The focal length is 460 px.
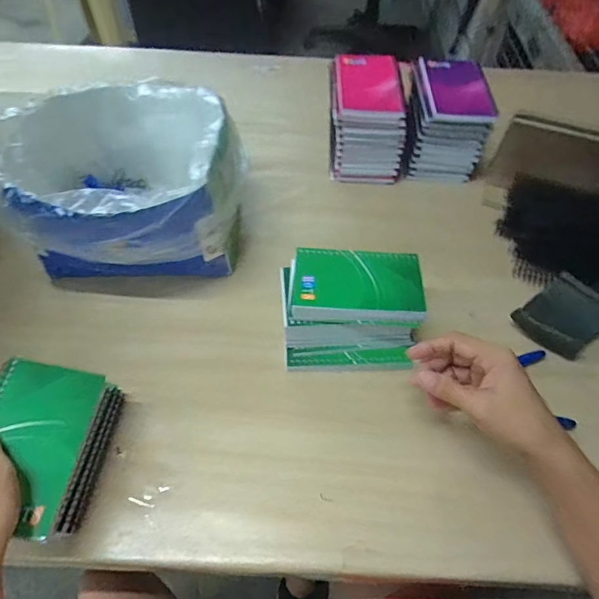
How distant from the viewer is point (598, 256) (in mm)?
581

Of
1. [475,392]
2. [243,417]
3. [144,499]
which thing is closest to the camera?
[475,392]

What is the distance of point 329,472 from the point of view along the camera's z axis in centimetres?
43.2

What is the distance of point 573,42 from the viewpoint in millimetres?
1304

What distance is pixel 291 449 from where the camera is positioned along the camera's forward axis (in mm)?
441

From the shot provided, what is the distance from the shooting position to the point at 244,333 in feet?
1.674

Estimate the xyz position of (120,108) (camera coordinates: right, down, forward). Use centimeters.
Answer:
(-21.7, -23.1, 55.9)

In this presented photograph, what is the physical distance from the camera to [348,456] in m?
0.443

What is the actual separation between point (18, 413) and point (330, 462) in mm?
272

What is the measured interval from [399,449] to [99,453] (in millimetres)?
281

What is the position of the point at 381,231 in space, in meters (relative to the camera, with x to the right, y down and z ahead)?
(0.114, -0.094, 0.642)

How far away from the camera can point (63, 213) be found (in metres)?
0.417

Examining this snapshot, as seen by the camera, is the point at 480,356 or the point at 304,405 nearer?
the point at 480,356

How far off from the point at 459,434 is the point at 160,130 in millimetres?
494

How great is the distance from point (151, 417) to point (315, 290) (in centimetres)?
20.5

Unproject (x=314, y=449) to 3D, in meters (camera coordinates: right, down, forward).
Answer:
(0.015, 0.145, 0.444)

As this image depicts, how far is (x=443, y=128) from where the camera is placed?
2.021 feet

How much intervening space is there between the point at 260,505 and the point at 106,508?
135 mm

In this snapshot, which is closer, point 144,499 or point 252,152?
point 144,499

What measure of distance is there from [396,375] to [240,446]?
6.91 inches

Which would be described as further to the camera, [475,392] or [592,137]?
[592,137]

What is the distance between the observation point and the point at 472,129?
0.617m

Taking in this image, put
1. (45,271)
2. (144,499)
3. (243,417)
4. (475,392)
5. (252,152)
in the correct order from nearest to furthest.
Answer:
1. (475,392)
2. (144,499)
3. (243,417)
4. (45,271)
5. (252,152)
